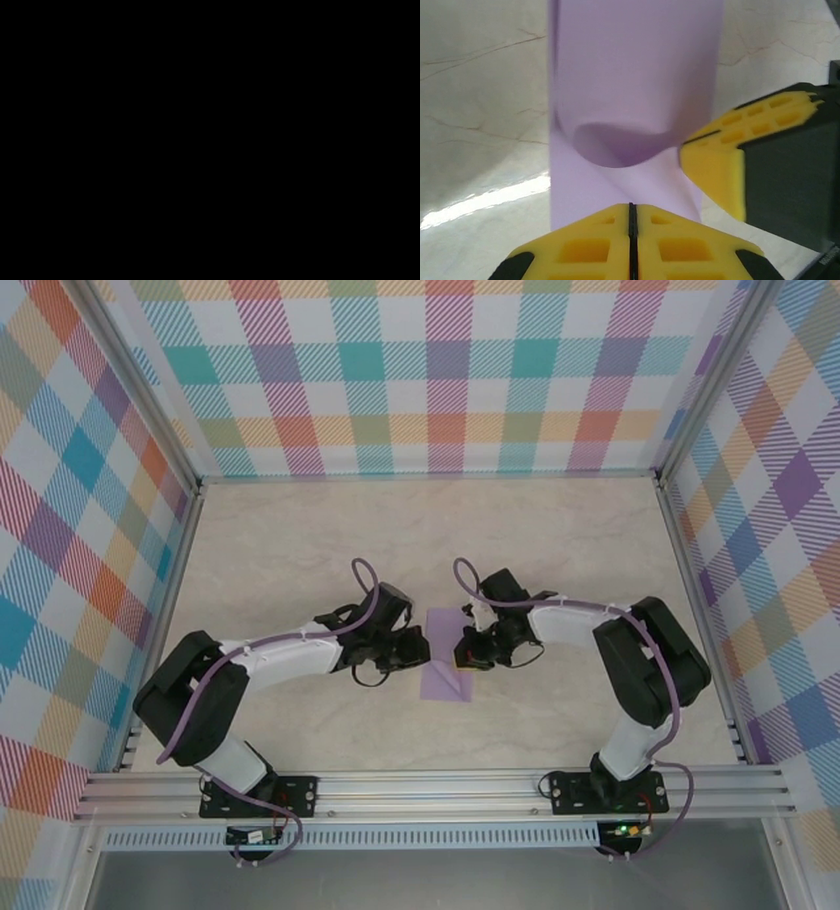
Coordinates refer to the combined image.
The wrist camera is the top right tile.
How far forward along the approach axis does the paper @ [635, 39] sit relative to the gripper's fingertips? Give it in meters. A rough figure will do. about 0.07 meters
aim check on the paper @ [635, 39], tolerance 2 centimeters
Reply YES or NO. NO
